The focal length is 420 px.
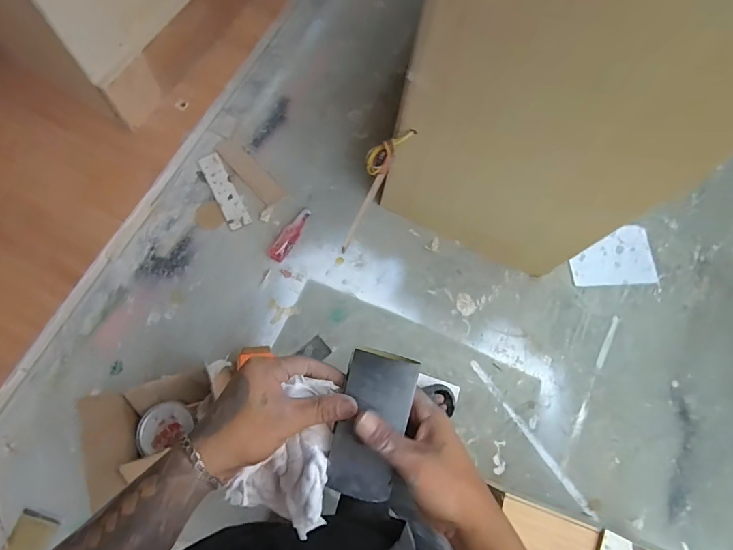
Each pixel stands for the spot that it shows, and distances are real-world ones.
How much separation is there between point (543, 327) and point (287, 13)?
1.476 m

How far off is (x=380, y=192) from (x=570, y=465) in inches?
39.28

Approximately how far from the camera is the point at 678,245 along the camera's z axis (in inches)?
58.47

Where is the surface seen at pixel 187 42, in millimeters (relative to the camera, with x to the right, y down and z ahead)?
(-585, -756, 1359)

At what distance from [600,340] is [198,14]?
65.50 inches

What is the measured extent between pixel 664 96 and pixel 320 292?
0.966 metres

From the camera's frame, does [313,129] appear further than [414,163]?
Yes

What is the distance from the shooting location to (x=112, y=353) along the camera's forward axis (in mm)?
1270

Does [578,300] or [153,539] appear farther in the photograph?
[578,300]

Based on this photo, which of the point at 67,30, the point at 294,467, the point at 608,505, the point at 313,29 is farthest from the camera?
the point at 313,29

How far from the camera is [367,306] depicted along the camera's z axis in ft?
4.376

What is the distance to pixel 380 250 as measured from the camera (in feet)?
4.610

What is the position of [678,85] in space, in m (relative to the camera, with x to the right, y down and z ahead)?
(0.546, -0.332, 0.770)

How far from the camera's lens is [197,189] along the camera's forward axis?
1.418 metres

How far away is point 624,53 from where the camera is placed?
0.793 meters

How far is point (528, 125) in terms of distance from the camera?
96.2 cm

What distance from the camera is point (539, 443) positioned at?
126.0 cm

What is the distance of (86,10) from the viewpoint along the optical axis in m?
1.076

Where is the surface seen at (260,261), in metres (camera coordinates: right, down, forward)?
(-0.343, -0.045, 1.348)

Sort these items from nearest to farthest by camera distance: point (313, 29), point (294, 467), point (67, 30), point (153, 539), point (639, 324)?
point (153, 539) → point (294, 467) → point (67, 30) → point (639, 324) → point (313, 29)

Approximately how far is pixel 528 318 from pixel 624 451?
1.500ft

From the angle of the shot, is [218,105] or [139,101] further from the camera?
[218,105]

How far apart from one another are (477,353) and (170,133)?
1237mm
